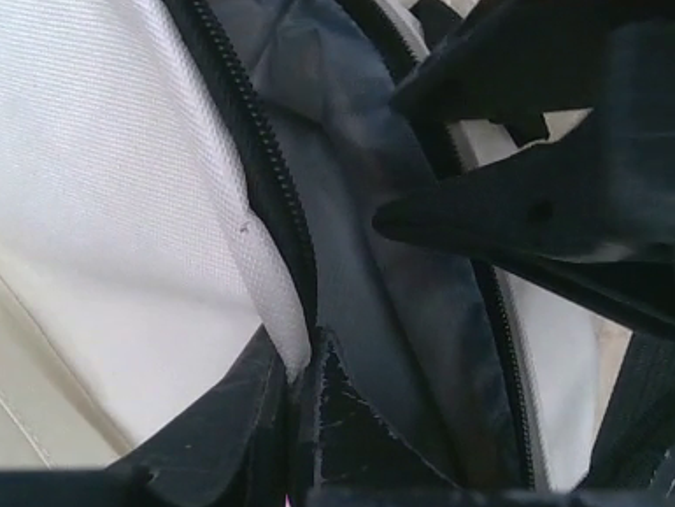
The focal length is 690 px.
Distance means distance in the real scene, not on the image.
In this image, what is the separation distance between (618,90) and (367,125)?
0.117m

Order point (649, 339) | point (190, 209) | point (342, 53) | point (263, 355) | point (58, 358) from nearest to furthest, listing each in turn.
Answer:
point (263, 355) < point (190, 209) < point (342, 53) < point (58, 358) < point (649, 339)

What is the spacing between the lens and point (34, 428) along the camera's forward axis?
23.7cm

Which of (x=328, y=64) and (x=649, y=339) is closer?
(x=328, y=64)

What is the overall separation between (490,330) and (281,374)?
0.106 m

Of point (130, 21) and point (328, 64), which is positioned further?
point (328, 64)

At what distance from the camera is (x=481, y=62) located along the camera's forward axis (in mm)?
150

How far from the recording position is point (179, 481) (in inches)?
2.70

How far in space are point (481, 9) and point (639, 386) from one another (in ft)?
0.627

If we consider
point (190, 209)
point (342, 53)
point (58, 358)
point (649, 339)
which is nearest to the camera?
point (190, 209)

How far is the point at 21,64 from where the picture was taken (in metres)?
0.152

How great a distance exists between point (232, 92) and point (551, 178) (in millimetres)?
57

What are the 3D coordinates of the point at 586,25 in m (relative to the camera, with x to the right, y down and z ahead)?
(0.049, -0.045, 0.131)

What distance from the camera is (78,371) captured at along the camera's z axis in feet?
0.798

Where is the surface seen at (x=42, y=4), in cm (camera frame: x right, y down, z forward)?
(-6.2, -5.2, 14.0)

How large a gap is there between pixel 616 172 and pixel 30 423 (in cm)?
21.8

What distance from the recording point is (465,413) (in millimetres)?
207

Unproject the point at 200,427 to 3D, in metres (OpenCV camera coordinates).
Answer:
(-0.018, 0.022, 0.089)

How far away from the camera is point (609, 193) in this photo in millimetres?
86

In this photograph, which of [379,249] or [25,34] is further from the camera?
[379,249]

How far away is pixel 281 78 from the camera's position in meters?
0.209

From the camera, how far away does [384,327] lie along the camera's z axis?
0.692 ft

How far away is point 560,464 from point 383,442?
189mm
